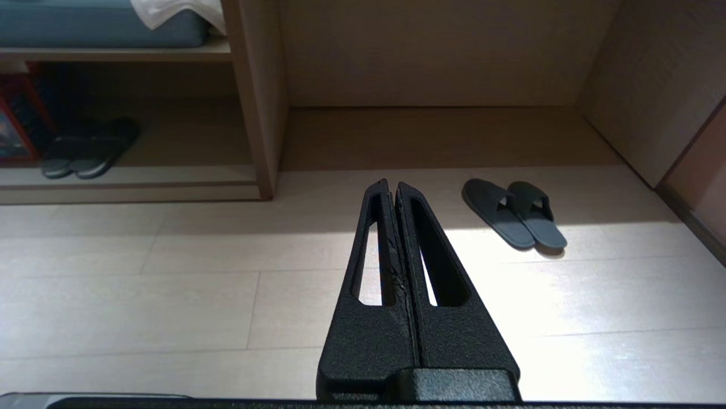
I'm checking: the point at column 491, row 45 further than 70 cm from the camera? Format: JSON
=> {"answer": true}
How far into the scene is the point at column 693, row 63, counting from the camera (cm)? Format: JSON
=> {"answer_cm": 99.3}
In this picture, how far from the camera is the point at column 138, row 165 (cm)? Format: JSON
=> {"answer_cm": 105.1}
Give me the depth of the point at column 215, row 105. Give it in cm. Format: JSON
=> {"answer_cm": 128.8}
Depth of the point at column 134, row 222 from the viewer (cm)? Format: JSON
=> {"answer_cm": 99.3}
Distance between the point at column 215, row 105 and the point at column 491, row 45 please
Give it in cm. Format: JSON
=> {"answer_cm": 101.2}
